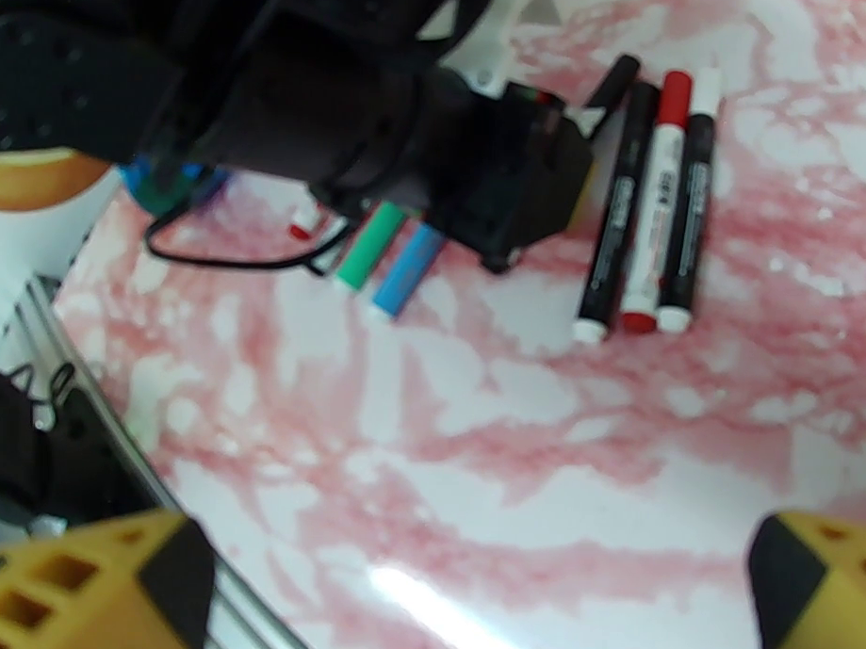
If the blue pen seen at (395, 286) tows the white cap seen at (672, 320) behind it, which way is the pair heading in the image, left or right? left
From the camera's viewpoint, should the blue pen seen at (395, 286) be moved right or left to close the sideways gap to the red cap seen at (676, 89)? right
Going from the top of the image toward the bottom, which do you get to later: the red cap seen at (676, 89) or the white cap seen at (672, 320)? the white cap
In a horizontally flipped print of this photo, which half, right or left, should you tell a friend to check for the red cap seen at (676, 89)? left
